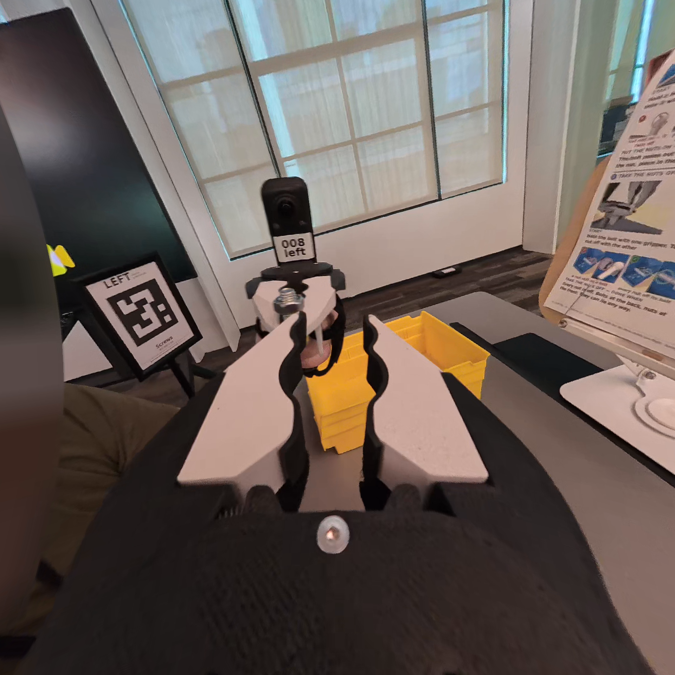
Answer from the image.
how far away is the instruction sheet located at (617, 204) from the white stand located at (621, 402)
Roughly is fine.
28 cm

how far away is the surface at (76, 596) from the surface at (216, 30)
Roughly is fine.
333 cm

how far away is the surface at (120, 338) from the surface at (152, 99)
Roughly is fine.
251 cm

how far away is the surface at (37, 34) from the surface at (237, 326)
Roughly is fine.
228 cm

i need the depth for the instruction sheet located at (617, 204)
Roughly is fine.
35 cm

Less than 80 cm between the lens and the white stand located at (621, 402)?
yes

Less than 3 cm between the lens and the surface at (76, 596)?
no

